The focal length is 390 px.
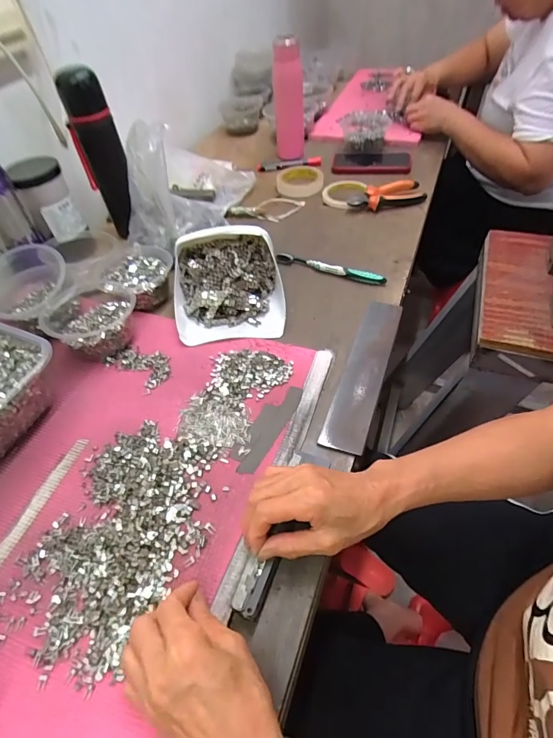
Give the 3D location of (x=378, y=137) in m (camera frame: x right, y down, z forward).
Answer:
(0.237, -0.536, 0.906)

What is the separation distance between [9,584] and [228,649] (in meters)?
0.220

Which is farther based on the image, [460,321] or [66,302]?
[460,321]

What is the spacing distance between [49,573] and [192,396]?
0.220m

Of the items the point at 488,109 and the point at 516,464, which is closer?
the point at 516,464

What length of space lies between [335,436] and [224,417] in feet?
0.419

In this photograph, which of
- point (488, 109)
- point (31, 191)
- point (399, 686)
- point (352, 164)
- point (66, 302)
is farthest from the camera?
point (488, 109)

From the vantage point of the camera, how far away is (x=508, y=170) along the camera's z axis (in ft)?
2.886

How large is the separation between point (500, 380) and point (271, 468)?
0.426 meters

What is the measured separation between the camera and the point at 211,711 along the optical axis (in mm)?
243

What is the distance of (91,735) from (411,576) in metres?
0.406

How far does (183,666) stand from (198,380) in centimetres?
30.5

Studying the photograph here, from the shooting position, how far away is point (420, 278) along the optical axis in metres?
1.541

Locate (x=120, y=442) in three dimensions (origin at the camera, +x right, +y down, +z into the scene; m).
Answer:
(-0.175, 0.082, 0.438)

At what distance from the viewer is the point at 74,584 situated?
0.347 metres

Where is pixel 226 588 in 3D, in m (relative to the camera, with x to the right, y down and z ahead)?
(-0.044, 0.192, 0.342)

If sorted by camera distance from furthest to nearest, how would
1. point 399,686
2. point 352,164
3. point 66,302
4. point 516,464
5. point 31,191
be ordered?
1. point 352,164
2. point 31,191
3. point 66,302
4. point 399,686
5. point 516,464

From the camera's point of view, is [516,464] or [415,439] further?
[415,439]

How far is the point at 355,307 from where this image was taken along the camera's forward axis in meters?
0.568

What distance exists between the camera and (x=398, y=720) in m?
0.440

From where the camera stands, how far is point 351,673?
48.2 cm

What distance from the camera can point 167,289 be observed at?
0.619 m

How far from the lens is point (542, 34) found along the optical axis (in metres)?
0.793
